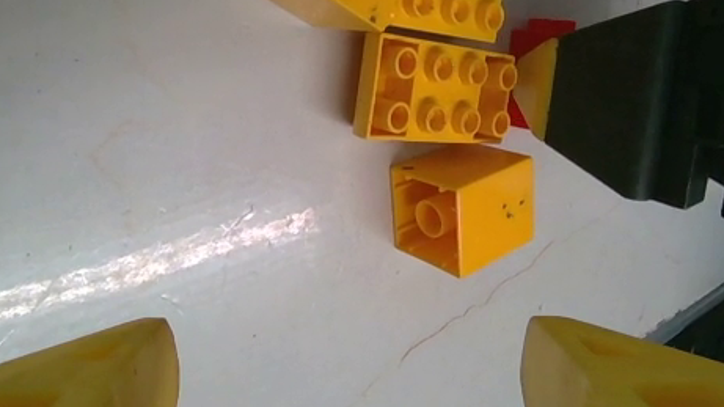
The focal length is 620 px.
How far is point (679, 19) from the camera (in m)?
0.178
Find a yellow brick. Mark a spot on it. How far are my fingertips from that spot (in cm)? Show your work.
Where the fingertips would meet: pixel (348, 350), depth ≈ 9.4 cm
Yellow brick: pixel (462, 209), depth ≈ 19.3 cm
Ahead = object depth - fingertip depth = 19.3 - 9.4 = 9.9 cm
Right of the fingertips ≈ 3.7 cm
Down from the fingertips ≈ -0.7 cm
Straight-line distance = √(ahead² + right² + down²) = √(9.9² + 3.7² + (-0.7)²) = 10.6 cm
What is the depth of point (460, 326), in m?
0.254
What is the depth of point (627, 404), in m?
0.065
